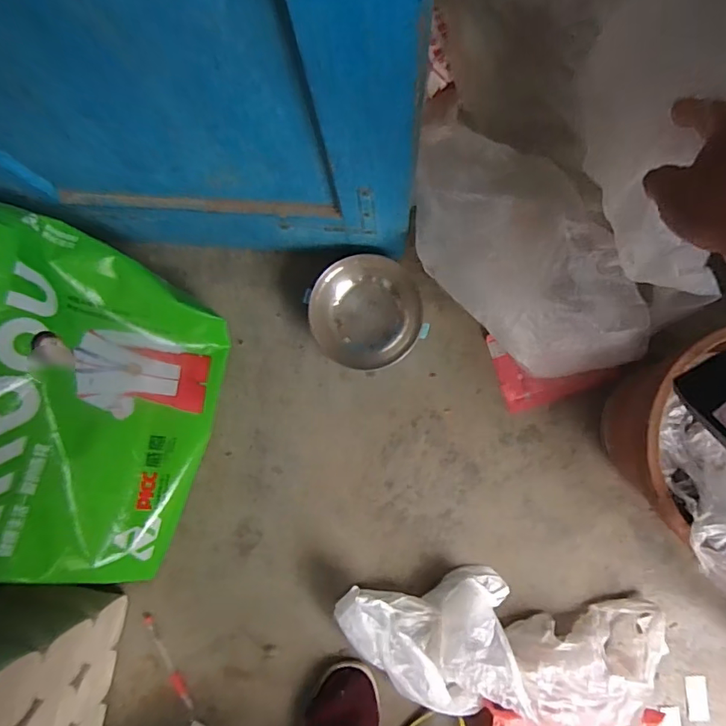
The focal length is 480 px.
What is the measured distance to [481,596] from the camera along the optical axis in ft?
2.02

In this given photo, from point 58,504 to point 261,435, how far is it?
0.802 ft

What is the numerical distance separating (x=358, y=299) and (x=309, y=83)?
0.33 meters

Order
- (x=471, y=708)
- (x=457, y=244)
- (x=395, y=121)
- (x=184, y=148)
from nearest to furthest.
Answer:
(x=395, y=121)
(x=184, y=148)
(x=457, y=244)
(x=471, y=708)

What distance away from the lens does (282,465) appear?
671mm

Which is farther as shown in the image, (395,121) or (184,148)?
(184,148)

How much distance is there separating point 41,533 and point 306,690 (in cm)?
39.0

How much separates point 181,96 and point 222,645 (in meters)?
0.70

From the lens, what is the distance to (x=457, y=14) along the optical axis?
1.803ft

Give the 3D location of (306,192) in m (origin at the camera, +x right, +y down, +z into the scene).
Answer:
(-0.058, -0.176, 0.499)

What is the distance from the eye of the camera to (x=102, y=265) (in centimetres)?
54.1

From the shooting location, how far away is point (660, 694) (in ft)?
2.05

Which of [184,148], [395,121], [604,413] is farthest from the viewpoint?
[604,413]

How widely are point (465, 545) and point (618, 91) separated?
54.7 cm

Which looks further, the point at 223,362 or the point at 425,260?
the point at 223,362

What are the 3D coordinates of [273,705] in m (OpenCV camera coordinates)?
(-0.118, 0.451, 0.631)

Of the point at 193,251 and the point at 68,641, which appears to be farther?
the point at 193,251

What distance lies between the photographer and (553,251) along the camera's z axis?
0.50 meters

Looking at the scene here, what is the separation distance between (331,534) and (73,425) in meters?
0.34

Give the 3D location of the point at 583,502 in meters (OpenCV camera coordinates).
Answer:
(0.303, 0.191, 0.647)

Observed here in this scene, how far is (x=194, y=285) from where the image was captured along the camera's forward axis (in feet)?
2.25

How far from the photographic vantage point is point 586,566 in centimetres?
64.6

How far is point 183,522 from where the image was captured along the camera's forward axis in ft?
2.18
